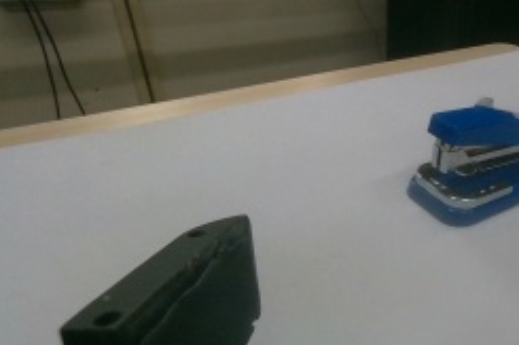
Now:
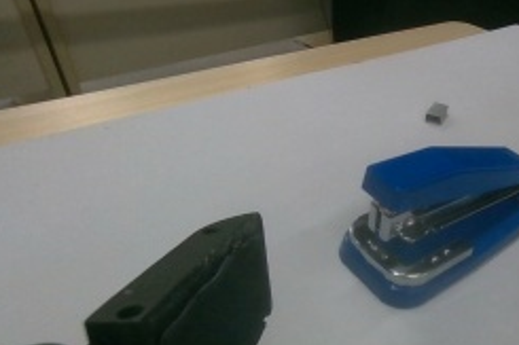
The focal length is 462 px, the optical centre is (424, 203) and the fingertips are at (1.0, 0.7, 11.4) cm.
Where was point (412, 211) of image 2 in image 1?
[466, 151]
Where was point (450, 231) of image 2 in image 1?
[494, 173]
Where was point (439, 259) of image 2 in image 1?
[486, 191]
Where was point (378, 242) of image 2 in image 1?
[438, 177]
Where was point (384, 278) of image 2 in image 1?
[443, 203]
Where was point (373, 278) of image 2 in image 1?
[434, 205]
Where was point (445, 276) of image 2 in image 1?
[492, 205]
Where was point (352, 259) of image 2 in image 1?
[417, 194]
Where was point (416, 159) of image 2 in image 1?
[468, 112]
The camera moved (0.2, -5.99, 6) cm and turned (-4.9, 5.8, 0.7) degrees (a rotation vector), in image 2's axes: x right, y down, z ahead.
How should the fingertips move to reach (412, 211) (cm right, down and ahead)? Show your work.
Same point in image 1: (466, 151)
Lens distortion: small
With the camera's turn undone = (466, 151) rotated by (4.9, -5.8, -0.7) degrees = (418, 111)
Shift in y = 111 - 211 = -100 px
Pixels from centre = 111 - 203 = -92 px
Depth = (focal length × move down - pixels from centre × move ahead) / shift = (462 × (-5.99) - (-92) × 6) / (-100) = (-2767.38 - (-552)) / (-100) = -2215.38 / (-100) = 22.2 cm
Right of the camera = (x - centre x) × depth / focal length = (412 - 424) × 22.2 / 462 = -0.6 cm
Down from the camera = (y - centre y) × depth / focal length = (211 - 203) × 22.2 / 462 = 0.4 cm
From the fingertips = (right, down, depth) - fingertips = (-0.6, 0.4, 22.2) - (1.0, 0.7, 11.4) = (-1.6, -0.3, 10.8) cm
Is that point where the fingertips would close? no
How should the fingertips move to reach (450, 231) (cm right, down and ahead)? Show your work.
Same point in image 1: (494, 173)
Lens distortion: small
With the camera's turn undone = (494, 173) rotated by (4.9, -5.8, -0.7) degrees = (447, 133)
Shift in y = 133 - 231 = -98 px
Pixels from centre = 133 - 203 = -70 px
Depth = (focal length × move down - pixels from centre × move ahead) / shift = (462 × (-5.99) - (-70) × 6) / (-98) = (-2767.38 - (-420)) / (-98) = -2347.38 / (-98) = 24.0 cm
Right of the camera = (x - centre x) × depth / focal length = (450 - 424) × 24.0 / 462 = 1.4 cm
Down from the camera = (y - centre y) × depth / focal length = (231 - 203) × 24.0 / 462 = 1.5 cm
From the fingertips = (right, down, depth) - fingertips = (1.4, 1.5, 24.0) - (1.0, 0.7, 11.4) = (0.4, 0.8, 12.6) cm
Is that point where the fingertips would close? no
